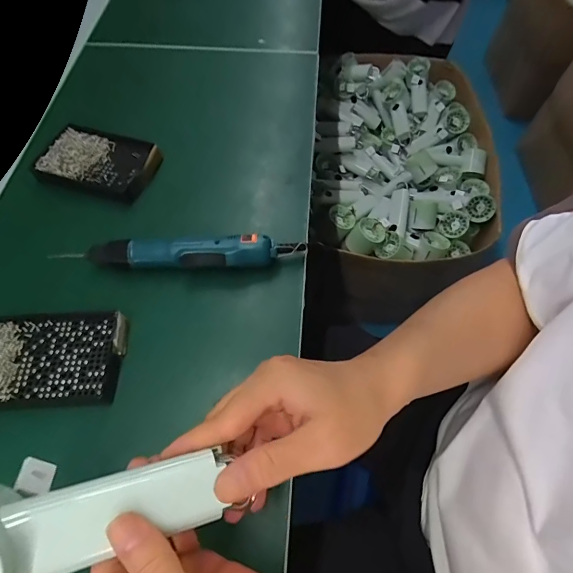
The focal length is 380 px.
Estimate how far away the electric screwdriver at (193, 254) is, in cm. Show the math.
Edge pixels: (48, 255), (307, 249)
True span across the line of sight ≈ 28.4 cm
Span in the image = √((307 − 48)² + (255 − 249)²) = 259 px
Distance from the camera = focal length × true span / span in the image = 380 × 28.4 / 259 = 41.7 cm
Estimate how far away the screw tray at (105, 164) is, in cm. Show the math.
Edge pixels: (45, 150), (152, 179)
True span across the line of sight ≈ 14.3 cm
Span in the image = √((152 − 45)² + (179 − 150)²) = 111 px
Distance from the camera = focal length × true span / span in the image = 380 × 14.3 / 111 = 49.0 cm
